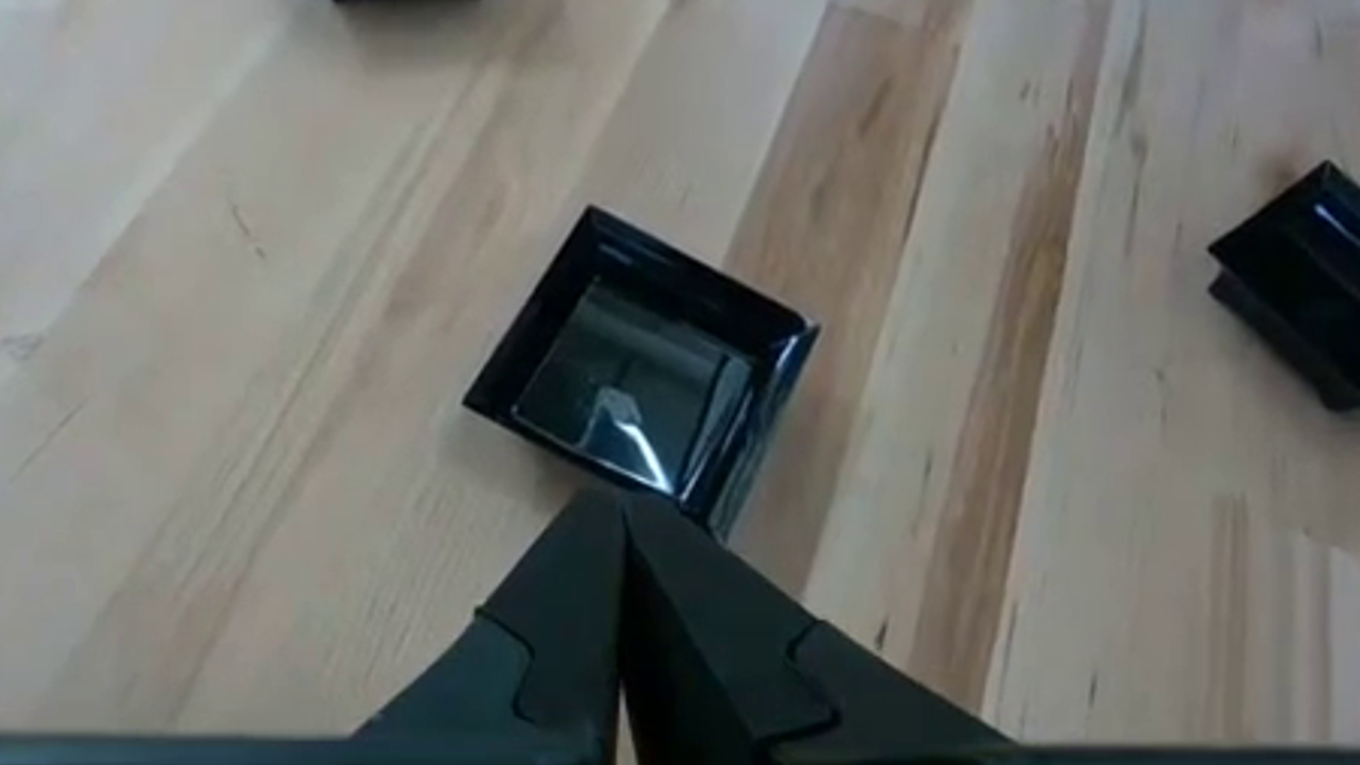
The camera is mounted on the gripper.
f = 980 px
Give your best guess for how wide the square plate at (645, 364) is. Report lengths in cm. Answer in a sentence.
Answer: That'd be about 6.3 centimetres.
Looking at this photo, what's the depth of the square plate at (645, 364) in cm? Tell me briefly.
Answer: Looks like 23.0 centimetres.
